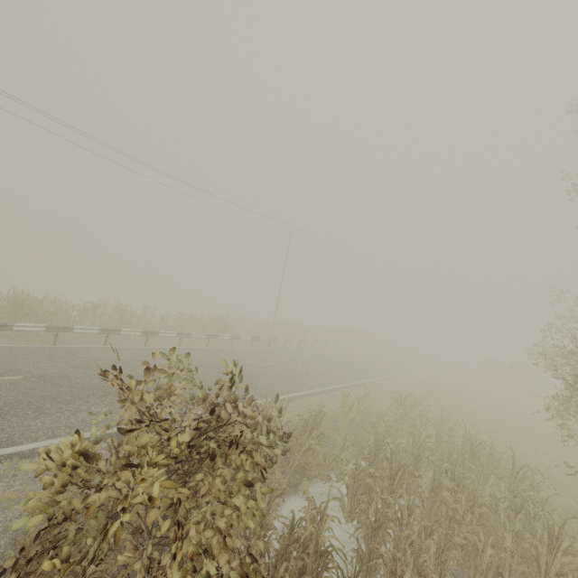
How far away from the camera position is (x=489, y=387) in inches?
1115

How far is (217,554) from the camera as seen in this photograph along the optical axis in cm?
302

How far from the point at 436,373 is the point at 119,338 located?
99.7 feet

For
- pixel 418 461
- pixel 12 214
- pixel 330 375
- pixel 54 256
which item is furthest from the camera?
pixel 12 214

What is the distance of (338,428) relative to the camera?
11102mm

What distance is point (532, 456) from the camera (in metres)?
13.3

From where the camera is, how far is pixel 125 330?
576 inches

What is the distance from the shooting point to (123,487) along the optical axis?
3.23 metres

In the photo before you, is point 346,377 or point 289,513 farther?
point 346,377

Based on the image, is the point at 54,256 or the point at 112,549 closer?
the point at 112,549

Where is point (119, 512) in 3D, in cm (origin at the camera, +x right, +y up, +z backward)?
(-162, -213, -276)

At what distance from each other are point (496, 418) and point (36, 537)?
2287 cm

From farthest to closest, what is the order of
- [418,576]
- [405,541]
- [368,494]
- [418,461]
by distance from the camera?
[418,461]
[368,494]
[405,541]
[418,576]

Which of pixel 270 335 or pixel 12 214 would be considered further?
pixel 12 214

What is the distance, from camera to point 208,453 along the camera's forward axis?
4.18 metres

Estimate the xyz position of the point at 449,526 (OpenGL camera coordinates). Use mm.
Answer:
(3506, -5185, -6320)

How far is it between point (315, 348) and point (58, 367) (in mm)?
21558

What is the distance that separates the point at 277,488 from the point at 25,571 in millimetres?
4751

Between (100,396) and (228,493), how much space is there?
720cm

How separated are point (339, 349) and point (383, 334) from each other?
26.6 metres

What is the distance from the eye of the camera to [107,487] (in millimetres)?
3420

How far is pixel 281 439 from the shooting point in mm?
4176
